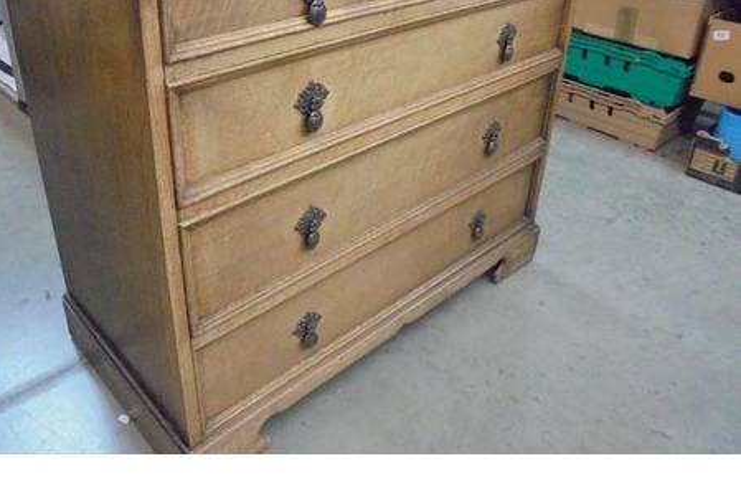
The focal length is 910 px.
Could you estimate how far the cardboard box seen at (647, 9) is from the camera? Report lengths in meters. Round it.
~2.65m.

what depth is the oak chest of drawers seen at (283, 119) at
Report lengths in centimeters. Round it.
~160cm.

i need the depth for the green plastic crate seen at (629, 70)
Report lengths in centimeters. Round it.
~272cm.

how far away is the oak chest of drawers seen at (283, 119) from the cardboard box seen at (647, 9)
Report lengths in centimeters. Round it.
~150cm.

